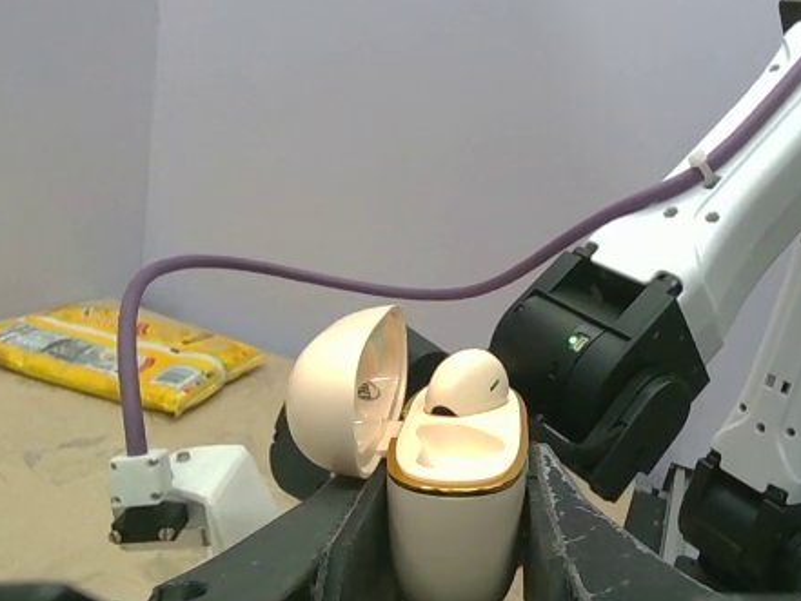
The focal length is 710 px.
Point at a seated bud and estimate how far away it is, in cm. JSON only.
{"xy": [464, 382], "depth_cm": 13.3}
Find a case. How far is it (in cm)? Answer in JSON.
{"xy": [453, 532], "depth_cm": 11.0}
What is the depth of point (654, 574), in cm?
8.2
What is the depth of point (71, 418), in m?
0.62
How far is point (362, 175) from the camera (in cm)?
82.1
